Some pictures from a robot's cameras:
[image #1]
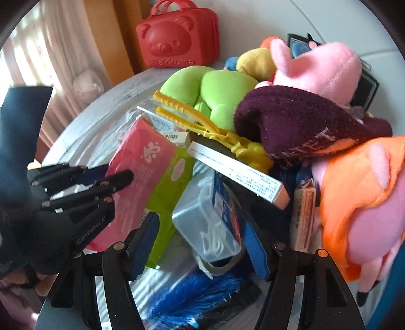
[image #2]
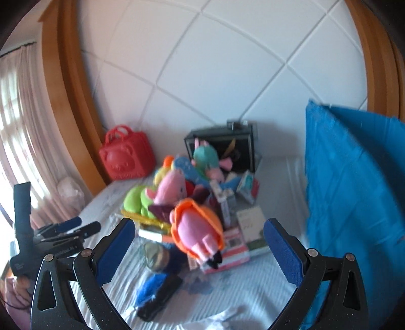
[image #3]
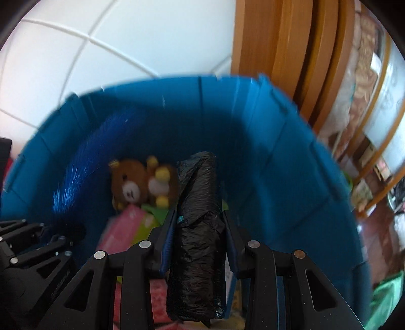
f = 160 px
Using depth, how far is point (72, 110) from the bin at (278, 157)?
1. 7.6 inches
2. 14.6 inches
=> 2.
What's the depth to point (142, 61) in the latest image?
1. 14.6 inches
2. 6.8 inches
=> 1.
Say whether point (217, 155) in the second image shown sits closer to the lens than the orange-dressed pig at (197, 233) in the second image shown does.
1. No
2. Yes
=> 1.
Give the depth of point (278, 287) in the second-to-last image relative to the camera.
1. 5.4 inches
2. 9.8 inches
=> 2.
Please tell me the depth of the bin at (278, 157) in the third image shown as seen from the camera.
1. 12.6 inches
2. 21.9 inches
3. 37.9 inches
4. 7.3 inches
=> 4.
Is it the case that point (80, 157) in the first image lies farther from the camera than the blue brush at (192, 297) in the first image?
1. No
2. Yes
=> 2.
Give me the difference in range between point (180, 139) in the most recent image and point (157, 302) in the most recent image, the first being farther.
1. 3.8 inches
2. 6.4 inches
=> 2.
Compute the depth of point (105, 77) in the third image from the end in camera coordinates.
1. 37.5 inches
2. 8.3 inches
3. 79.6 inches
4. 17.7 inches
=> 1.
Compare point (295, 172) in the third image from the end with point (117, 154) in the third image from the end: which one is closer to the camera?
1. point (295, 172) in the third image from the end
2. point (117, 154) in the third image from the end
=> 2.
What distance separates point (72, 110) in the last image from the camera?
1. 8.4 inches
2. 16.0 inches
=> 1.
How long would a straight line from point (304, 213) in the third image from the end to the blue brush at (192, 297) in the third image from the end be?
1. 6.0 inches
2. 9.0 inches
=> 1.
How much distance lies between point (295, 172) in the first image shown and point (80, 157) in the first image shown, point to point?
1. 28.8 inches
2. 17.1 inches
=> 2.
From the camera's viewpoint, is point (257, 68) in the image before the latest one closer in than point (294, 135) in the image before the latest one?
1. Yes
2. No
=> 1.
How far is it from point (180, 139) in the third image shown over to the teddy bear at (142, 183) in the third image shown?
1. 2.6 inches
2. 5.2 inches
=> 2.
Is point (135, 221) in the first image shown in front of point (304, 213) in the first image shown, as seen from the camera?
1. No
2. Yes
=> 1.
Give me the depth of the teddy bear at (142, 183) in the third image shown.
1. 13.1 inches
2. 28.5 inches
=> 1.
